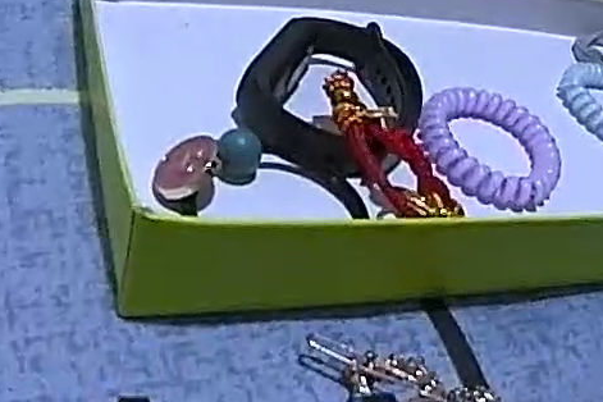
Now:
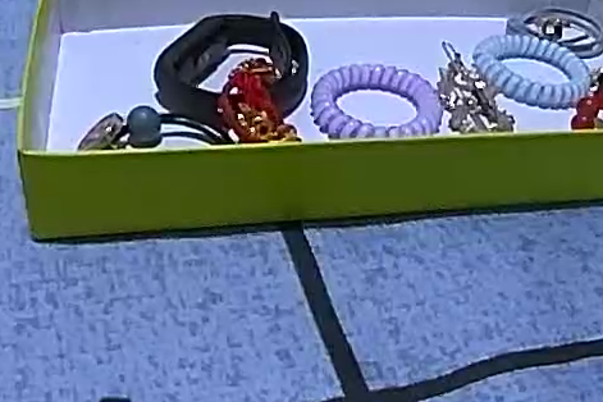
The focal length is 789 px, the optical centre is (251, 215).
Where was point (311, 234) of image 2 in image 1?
[460, 318]
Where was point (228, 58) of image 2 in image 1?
[310, 69]
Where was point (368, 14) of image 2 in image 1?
[428, 16]
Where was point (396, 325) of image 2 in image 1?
out of view
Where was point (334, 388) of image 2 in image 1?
out of view
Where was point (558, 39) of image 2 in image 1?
out of view
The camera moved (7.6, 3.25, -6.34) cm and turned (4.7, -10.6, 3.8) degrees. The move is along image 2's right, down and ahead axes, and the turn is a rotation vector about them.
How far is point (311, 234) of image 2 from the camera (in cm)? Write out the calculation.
Match in image 1: (460, 318)
Lens distortion: small
Corrected for the turn = (460, 318) rotated by (-4.7, 10.6, -3.8) degrees = (640, 374)
Parallax in x = 640 - 311 = 329 px
Pixels from centre = 640 - 251 = 389 px
Depth = (focal length * move right - pixels from centre * move ahead) / parallax = (789 * 7.6 - 389 * (-6.34)) / 329 = (5996.4 - (-2466.26)) / 329 = 8462.66 / 329 = 25.7 cm
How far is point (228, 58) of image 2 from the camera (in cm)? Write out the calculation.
Match in image 1: (310, 69)
Lens distortion: small
Corrected for the turn = (310, 69) rotated by (-4.7, 10.6, -3.8) degrees = (451, 123)
Parallax in x = 451 - 228 = 223 px
Pixels from centre = 451 - 251 = 200 px
Depth = (focal length * move right - pixels from centre * move ahead) / parallax = (789 * 7.6 - 200 * (-6.34)) / 223 = (5996.4 - (-1268)) / 223 = 7264.4 / 223 = 32.6 cm
